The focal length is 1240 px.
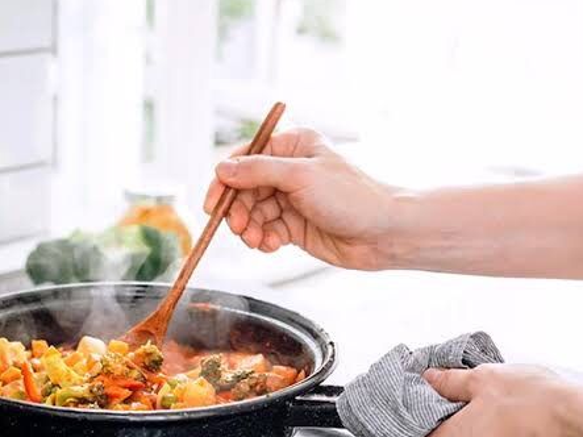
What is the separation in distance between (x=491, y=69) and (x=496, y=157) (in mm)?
167

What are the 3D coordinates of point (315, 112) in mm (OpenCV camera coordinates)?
(49, -217, 2532)

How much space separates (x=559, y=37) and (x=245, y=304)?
1053 millimetres

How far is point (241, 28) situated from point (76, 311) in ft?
6.83

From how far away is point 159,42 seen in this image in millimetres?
2014

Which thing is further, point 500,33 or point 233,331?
point 500,33

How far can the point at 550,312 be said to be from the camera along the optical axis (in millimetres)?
1795

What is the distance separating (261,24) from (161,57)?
110 cm

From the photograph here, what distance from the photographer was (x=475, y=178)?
2.14m

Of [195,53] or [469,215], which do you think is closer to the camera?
[469,215]

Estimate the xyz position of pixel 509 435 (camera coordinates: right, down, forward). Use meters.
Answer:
(0.16, 0.16, 0.89)

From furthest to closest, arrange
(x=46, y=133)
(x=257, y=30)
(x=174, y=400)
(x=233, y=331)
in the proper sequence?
(x=257, y=30) → (x=46, y=133) → (x=233, y=331) → (x=174, y=400)

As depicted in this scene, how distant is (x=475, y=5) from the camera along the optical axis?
2103mm

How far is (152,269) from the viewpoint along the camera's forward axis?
4.80ft

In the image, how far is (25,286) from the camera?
5.05 feet

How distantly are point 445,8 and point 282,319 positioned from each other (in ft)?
3.67

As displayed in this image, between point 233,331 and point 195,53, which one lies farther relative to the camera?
point 195,53

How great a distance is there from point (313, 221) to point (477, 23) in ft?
3.16

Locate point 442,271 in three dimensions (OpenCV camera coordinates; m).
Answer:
(0.16, 0.06, 1.29)

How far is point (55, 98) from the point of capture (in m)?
1.71

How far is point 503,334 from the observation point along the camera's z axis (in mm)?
1678

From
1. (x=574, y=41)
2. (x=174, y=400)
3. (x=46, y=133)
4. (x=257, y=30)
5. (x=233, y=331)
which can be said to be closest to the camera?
(x=174, y=400)

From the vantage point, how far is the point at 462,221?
1236 mm
